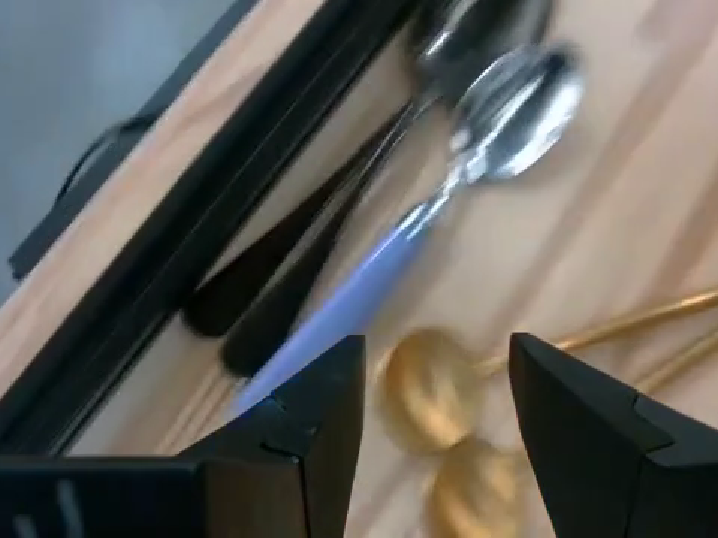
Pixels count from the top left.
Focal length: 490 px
From the camera's view, the silver spoon near [519, 103] is located, with respect to the hand, on the right.
Horizontal side of the fingertips where the lilac handle near [343, 316] appears: left
Vertical direction in the photo, the lilac handle near [343, 316] to the silver spoon near [519, 103]: up.
